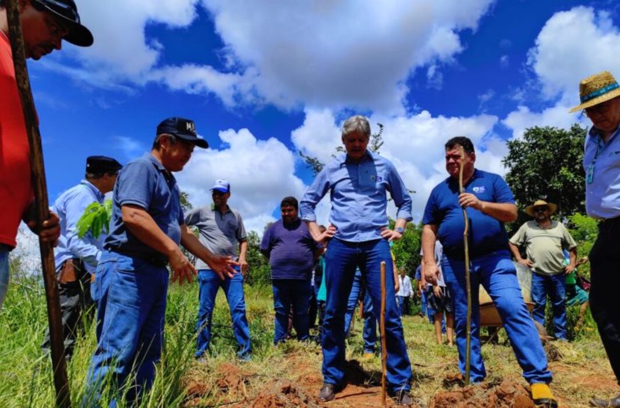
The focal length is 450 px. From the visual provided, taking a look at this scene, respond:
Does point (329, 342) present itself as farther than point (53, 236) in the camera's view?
Yes

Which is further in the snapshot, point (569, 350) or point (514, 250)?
point (514, 250)

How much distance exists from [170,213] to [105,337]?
77 centimetres

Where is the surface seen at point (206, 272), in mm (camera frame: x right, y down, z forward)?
(-1221, 806, 5289)

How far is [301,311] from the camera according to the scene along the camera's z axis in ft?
19.6

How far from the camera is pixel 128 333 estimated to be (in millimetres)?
2408

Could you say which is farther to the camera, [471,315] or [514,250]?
[514,250]

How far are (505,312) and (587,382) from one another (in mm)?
1534

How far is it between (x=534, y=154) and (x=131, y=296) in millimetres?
25171

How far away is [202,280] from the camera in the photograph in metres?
5.28

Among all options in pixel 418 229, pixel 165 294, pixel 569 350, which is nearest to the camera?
pixel 165 294

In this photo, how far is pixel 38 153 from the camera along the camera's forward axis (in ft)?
4.68

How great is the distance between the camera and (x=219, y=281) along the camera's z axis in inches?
209

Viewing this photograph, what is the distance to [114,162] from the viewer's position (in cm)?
420

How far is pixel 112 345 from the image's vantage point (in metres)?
2.36

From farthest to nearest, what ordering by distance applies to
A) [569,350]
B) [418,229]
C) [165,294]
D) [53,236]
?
1. [418,229]
2. [569,350]
3. [165,294]
4. [53,236]

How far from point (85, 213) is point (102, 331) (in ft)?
3.52

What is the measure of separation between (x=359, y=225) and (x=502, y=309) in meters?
1.22

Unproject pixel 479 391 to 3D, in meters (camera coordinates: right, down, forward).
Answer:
(1.13, 1.24, 2.97)

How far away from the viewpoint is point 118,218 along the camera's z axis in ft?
8.36

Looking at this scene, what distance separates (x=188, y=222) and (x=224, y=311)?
2955mm

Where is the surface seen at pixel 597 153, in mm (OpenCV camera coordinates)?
(1990, -353, 3107)

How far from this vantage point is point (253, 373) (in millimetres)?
4066
